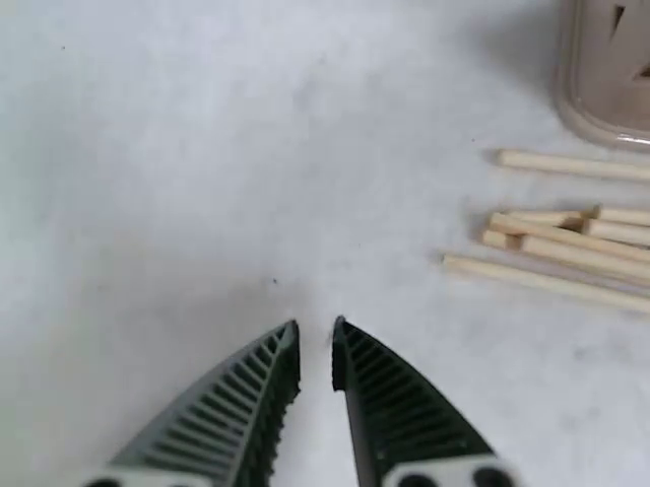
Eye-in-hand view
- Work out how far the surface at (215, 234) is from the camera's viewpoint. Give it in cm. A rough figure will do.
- From the lens, the surface at (215, 234) is about 15 cm away.
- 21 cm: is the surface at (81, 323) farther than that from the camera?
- no
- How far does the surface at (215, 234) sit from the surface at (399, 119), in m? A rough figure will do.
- Going straight from the surface at (399, 119) to the surface at (215, 234) covers 0.07 m.
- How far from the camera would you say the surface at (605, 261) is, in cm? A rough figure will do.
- The distance between the lens and the surface at (605, 261) is 14 cm.
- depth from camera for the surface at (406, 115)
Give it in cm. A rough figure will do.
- In camera coordinates, the surface at (406, 115) has a depth of 16 cm.
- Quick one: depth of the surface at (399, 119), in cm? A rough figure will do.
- Measured from the camera, the surface at (399, 119) is 16 cm away.
